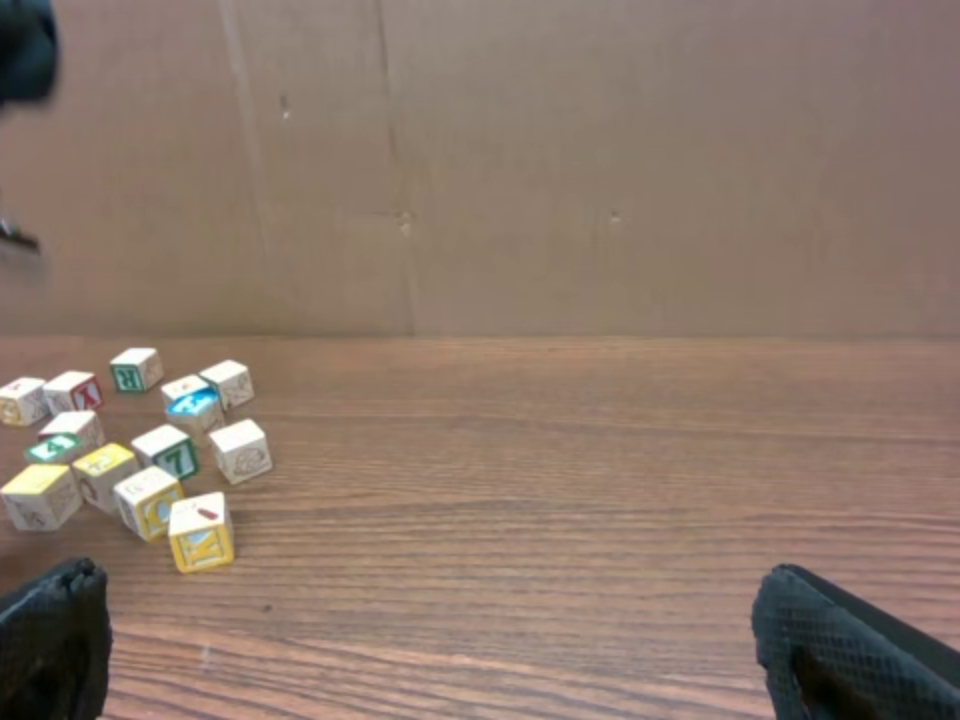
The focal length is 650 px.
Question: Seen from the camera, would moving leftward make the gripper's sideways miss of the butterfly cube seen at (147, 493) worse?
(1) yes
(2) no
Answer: (2) no

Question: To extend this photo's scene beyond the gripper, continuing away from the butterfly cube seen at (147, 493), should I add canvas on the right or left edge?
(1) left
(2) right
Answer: (2) right

